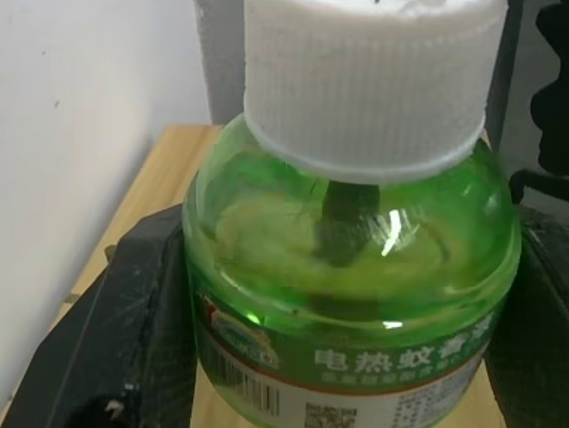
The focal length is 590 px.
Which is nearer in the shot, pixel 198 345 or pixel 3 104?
pixel 198 345

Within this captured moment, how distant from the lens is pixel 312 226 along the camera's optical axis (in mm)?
65

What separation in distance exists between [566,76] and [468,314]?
3.238 ft

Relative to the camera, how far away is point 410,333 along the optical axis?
0.065 meters

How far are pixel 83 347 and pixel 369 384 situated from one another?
0.032 metres

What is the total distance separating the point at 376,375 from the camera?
67 mm

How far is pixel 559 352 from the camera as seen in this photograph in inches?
2.59

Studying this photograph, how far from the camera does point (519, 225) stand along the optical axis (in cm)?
7.4

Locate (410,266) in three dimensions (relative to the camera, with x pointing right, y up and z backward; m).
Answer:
(0.014, -0.006, -0.064)

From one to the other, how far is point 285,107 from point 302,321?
23 mm

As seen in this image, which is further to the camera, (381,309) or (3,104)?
(3,104)

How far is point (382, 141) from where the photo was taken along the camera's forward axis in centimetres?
5.8

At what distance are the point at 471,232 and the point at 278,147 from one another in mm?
24

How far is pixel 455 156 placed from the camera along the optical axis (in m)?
0.062

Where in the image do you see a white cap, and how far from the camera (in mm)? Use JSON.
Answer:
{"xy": [376, 64], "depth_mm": 54}

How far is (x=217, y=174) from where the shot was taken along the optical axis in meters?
0.071

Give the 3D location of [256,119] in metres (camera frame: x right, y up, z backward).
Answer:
(-0.003, 0.010, -0.064)
